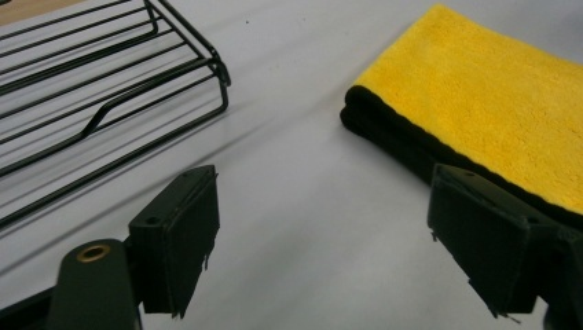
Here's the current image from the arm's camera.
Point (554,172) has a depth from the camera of 17.1 centimeters.
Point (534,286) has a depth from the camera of 6.6 centimeters.
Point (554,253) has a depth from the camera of 6.3 centimeters.
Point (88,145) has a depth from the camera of 18.5 centimeters.
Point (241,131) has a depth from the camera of 19.5 centimeters.
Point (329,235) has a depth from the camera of 15.8 centimeters.
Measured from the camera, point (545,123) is 19.2 centimeters away.
